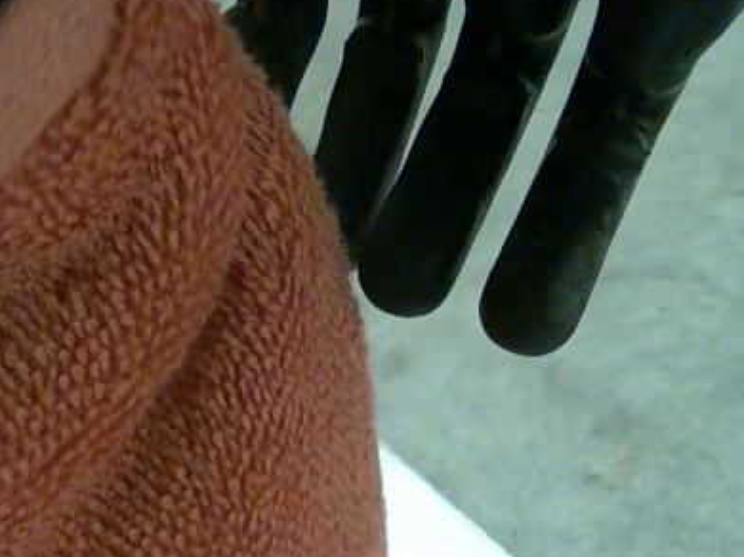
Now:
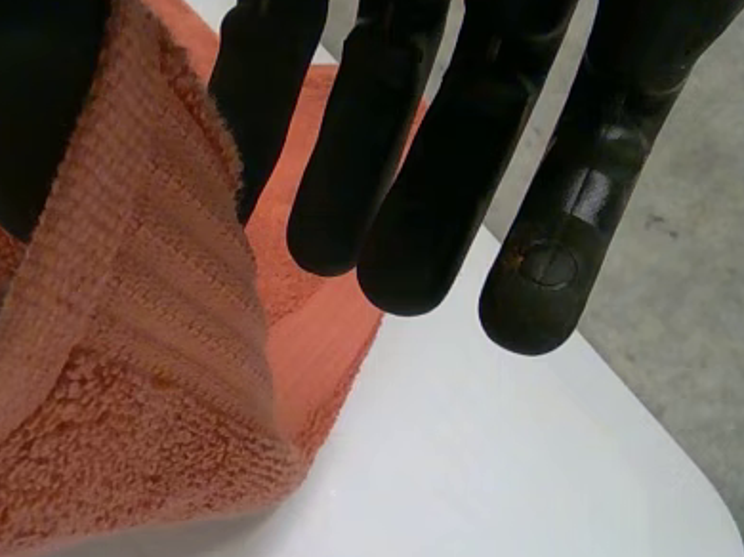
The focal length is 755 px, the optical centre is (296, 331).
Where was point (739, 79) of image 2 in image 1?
[635, 354]
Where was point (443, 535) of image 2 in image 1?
out of view
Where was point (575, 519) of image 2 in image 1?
out of view
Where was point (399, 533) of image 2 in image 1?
out of view
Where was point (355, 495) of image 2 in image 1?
out of view
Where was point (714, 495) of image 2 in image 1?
out of view
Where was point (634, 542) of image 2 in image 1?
out of view
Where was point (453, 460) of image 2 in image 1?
out of view
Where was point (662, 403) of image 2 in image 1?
out of view
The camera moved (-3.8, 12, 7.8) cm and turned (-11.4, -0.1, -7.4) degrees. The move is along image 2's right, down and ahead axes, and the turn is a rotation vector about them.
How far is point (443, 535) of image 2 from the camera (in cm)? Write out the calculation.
Same point in image 1: out of view, so can't triangulate
Depth by eye ≈ 27.8 cm
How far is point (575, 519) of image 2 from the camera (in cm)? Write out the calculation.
Same point in image 1: out of view, so can't triangulate
Depth by eye ≈ 37.2 cm
